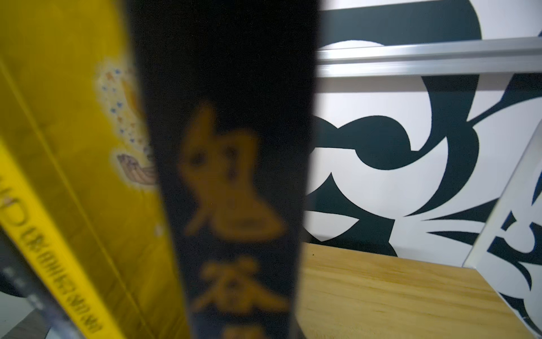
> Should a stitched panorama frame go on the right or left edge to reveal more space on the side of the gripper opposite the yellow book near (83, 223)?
right
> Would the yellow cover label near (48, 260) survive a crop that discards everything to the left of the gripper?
no
